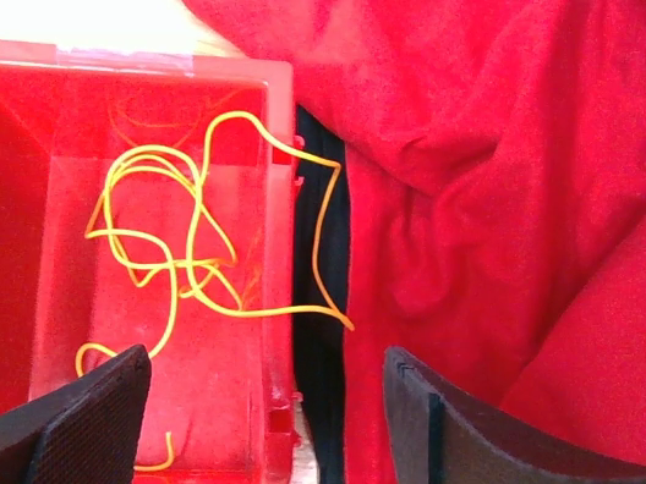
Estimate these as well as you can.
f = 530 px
Does the red garment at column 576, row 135 lie closer than 360 mm to the tips of the claw?

Yes.

